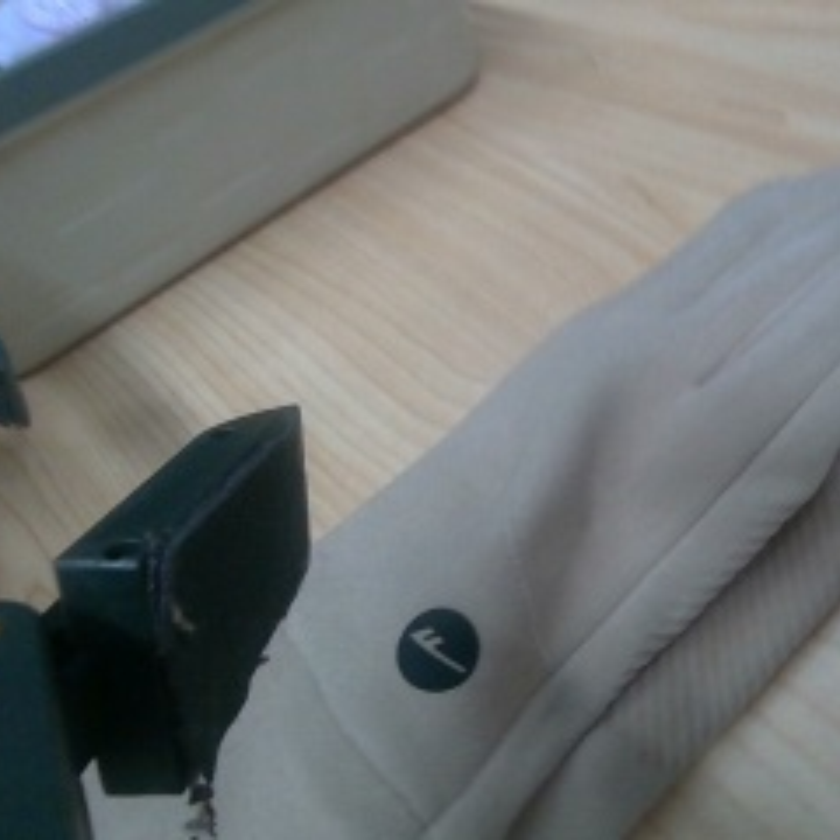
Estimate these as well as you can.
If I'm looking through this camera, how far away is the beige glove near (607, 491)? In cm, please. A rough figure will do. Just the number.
16
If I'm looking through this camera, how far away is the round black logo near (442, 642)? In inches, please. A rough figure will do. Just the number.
6
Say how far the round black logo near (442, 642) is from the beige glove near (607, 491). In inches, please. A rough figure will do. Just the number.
2
